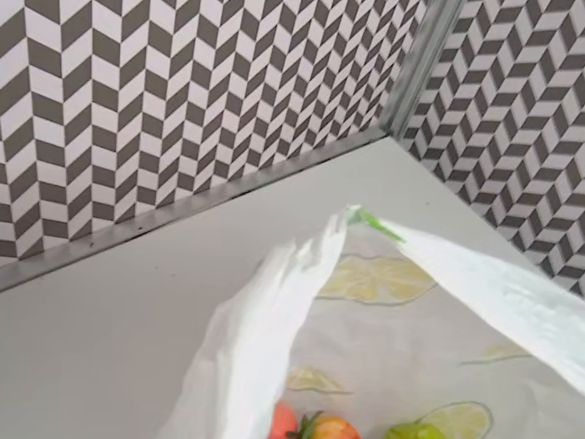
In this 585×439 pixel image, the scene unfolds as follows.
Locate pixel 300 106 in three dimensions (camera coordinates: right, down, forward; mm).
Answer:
(13, -121, 689)

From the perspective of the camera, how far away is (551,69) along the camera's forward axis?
702mm

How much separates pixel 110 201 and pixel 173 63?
14.0cm

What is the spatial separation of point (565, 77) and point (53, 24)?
1.864ft

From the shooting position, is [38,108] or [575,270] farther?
[575,270]

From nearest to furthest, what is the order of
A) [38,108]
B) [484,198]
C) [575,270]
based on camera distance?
[38,108]
[575,270]
[484,198]

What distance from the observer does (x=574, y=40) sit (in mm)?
675

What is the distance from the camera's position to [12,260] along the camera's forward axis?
0.498 m

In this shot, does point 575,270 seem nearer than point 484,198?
Yes

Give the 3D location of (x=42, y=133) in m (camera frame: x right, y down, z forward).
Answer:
(-0.197, -0.060, 0.448)

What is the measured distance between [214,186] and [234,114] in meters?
0.087

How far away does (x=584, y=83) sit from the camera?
68.0 cm

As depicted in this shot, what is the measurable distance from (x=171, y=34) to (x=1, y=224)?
0.208 metres

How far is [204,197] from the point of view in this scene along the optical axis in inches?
24.94

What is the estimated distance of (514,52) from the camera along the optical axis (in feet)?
2.377

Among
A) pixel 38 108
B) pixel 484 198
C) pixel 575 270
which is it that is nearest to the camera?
pixel 38 108

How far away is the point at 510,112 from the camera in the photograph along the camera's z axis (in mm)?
750

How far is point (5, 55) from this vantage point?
15.39 inches

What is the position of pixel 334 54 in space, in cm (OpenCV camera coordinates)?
(5.1, -17.3, 67.3)

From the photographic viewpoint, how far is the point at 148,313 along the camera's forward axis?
49.3 centimetres

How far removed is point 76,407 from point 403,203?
0.464 metres

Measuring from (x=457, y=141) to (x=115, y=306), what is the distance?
0.537 metres
